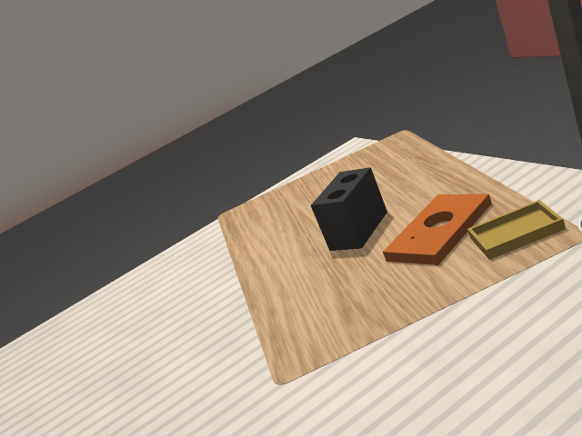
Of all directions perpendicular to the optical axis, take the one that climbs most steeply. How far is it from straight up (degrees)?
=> approx. 22 degrees
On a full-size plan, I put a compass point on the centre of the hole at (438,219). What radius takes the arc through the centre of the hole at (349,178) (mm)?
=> approx. 107 mm
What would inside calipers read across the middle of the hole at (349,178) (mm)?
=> approx. 21 mm
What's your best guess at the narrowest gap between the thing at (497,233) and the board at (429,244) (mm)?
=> approx. 9 mm
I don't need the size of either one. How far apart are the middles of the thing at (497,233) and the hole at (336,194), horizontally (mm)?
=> approx. 187 mm
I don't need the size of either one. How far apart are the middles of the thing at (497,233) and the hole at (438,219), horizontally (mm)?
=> approx. 87 mm
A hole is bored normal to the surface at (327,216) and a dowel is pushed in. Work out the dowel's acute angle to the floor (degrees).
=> approx. 0 degrees
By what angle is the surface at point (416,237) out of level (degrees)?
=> approx. 1 degree
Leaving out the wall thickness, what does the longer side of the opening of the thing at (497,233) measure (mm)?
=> approx. 69 mm
